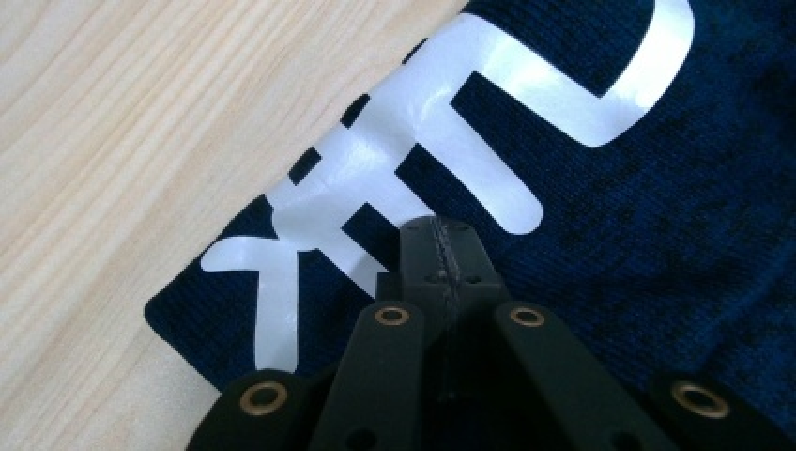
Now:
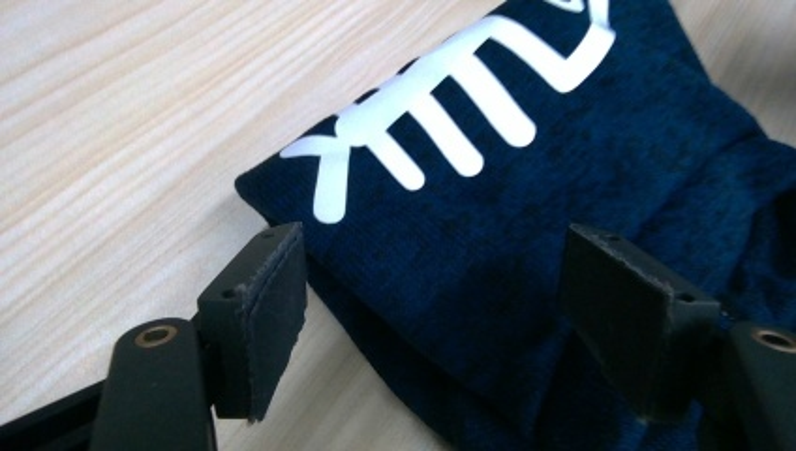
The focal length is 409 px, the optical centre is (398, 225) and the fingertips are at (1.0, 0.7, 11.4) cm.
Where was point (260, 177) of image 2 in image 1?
[175, 309]
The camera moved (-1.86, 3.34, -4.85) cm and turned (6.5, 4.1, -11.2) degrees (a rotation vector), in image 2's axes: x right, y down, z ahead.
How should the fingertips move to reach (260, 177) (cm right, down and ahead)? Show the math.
Match in image 1: (175, 309)
Lens distortion: small
Corrected for the turn = (175, 309) rotated by (-6.5, -4.1, 11.2) degrees = (111, 312)
Disparity in x = 111 - 260 = -149 px
Pixels from centre = 111 - 398 = -287 px
Depth = (focal length · move right - pixels from centre · move ahead) / disparity = (409 · (-1.86) - (-287) · (-4.85)) / (-149) = (-760.74 - 1391.95) / (-149) = -2152.69 / (-149) = 14.4 cm
Right of the camera = (x - centre x) · depth / focal length = (260 - 398) · 14.4 / 409 = -4.9 cm
Down from the camera = (y - centre y) · depth / focal length = (177 - 225) · 14.4 / 409 = -1.7 cm
From the fingertips = (right, down, depth) - fingertips = (-4.9, -1.7, 14.4) - (1.0, 0.7, 11.4) = (-5.9, -2.4, 3.0) cm
Between the fingers? no
